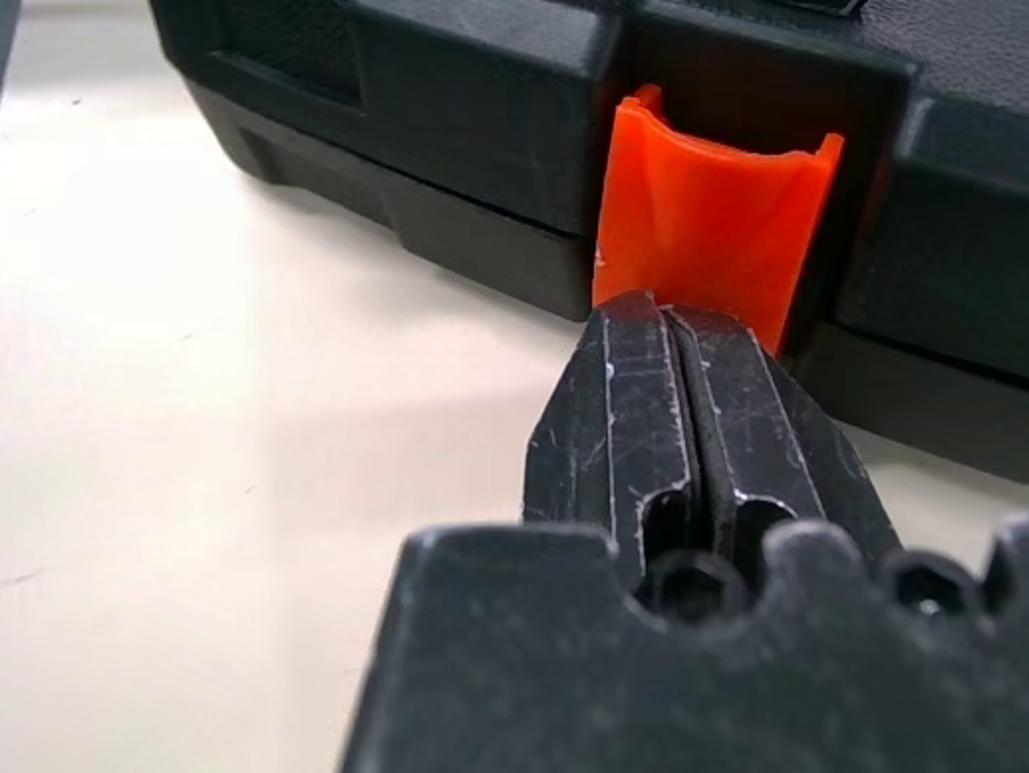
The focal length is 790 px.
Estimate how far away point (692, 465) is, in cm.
6.5
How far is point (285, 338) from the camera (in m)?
0.136
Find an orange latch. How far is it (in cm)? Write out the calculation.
Position in the image: (718, 211)
Edge pixels: (602, 188), (809, 245)
Size in the image = √((809 - 602)² + (245 - 188)²) = 215 px
True size ≈ 2.7 cm
Distance = focal length · true size / size in the image = 790 · 2.7 / 215 = 9.9 cm
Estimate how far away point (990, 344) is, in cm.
9.6
